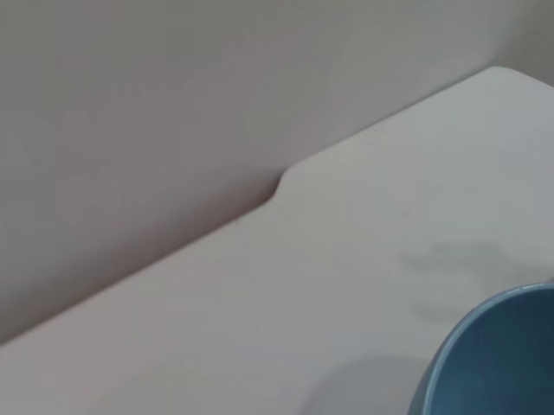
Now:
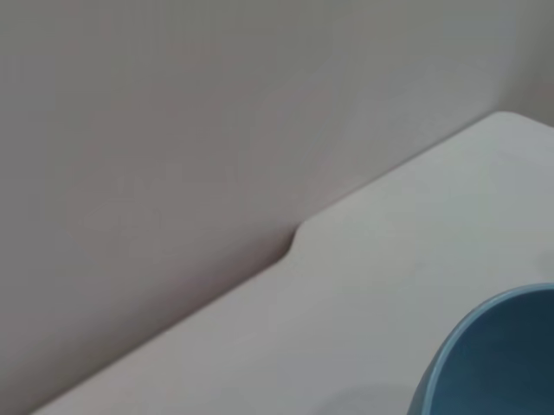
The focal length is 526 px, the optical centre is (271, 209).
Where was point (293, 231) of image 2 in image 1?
[278, 176]
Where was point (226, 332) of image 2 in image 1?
[206, 272]
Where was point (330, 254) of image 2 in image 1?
[316, 200]
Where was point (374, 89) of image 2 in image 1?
[370, 28]
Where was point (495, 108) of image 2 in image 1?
[492, 62]
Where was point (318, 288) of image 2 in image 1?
[302, 232]
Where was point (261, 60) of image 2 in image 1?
out of view
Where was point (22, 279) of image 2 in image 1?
out of view
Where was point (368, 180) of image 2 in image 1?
[358, 128]
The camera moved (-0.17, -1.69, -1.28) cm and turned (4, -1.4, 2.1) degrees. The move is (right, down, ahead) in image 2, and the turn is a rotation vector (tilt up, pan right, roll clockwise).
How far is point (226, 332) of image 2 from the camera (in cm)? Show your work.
In image 1: (206, 272)
Lens distortion: small
Corrected for the turn = (206, 272) rotated by (-4, 1.4, -2.1) degrees = (221, 312)
Parallax in y = 312 - 332 = -20 px
Pixels from centre = 312 - 209 = 103 px
Depth = (focal length * move down - pixels from centre * move ahead) / parallax = (526 * (-1.69) - 103 * (-1.28)) / (-20) = (-888.94 - (-131.84)) / (-20) = -757.1 / (-20) = 37.9 cm
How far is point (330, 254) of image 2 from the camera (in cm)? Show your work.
In image 1: (316, 200)
Lens distortion: small
Corrected for the turn = (316, 200) rotated by (-4, 1.4, -2.1) degrees = (329, 235)
Parallax in y = 235 - 254 = -19 px
Pixels from centre = 235 - 209 = 26 px
Depth = (focal length * move down - pixels from centre * move ahead) / parallax = (526 * (-1.69) - 26 * (-1.28)) / (-19) = (-888.94 - (-33.28)) / (-19) = -855.66 / (-19) = 45.0 cm
